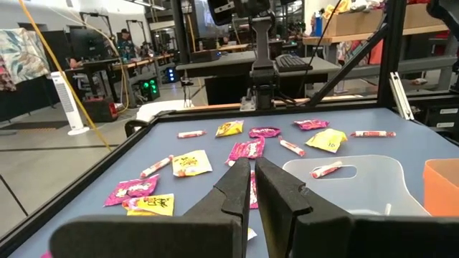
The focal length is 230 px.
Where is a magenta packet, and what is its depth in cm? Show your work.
Position in the image: (138, 187)
Edge pixels: (109, 196), (156, 182)
Size in the image = √((156 - 109)² + (196 - 182)²) = 49 px
Real size ≈ 8.4 cm
Depth = focal length × real size / size in the image = 230 × 8.4 / 49 = 39.4 cm
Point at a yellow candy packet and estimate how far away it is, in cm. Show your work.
Position in the image: (230, 128)
Edge pixels: (217, 130), (243, 126)
Size in the image = √((243 - 217)² + (130 - 126)²) = 26 px
Real size ≈ 7.1 cm
Depth = focal length × real size / size in the image = 230 × 7.1 / 26 = 62.8 cm
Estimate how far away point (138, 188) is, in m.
0.415
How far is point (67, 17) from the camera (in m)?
4.156
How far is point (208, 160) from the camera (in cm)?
48.9
